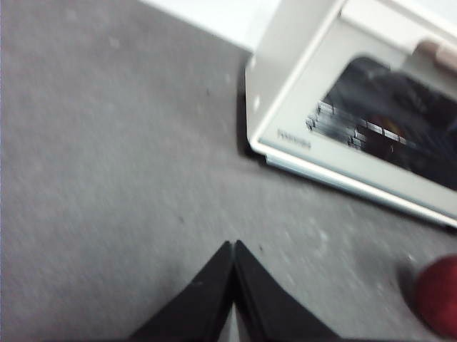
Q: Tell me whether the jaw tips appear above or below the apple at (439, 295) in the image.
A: In the image, the jaw tips are above the apple at (439, 295).
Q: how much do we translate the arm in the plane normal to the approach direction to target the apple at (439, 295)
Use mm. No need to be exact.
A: About 183 millimeters to the right and 135 millimeters down.
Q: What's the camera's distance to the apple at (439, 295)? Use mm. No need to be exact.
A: About 291 millimeters from the camera.
